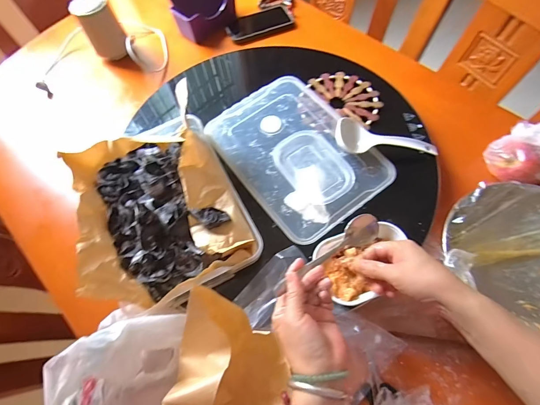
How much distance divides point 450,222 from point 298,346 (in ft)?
1.13

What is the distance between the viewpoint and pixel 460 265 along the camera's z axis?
44.9cm

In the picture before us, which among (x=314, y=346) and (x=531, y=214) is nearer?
(x=314, y=346)

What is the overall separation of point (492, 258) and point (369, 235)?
257 mm

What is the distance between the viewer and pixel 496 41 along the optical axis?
0.64m

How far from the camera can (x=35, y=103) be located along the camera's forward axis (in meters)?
0.77

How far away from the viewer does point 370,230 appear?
413 millimetres

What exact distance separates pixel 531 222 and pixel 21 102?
44.60 inches

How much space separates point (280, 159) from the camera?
562 mm

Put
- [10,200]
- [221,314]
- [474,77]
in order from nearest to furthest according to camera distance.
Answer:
[221,314] < [10,200] < [474,77]

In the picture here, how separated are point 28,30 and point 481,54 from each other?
55.30 inches

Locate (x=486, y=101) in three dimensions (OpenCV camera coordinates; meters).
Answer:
(0.476, -0.221, 0.666)

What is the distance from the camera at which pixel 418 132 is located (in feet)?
1.98

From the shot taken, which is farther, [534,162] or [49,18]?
[49,18]

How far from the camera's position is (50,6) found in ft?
3.62

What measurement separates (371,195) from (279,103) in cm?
26.4

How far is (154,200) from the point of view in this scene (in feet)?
1.68

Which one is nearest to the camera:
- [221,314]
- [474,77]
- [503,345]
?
[503,345]

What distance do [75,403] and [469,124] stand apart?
855 mm

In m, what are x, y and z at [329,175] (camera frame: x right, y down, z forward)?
(0.108, -0.048, 0.550)

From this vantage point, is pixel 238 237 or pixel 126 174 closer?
pixel 238 237

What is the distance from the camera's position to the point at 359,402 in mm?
433

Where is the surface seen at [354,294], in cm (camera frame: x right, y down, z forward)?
(12.4, 13.5, 44.4)
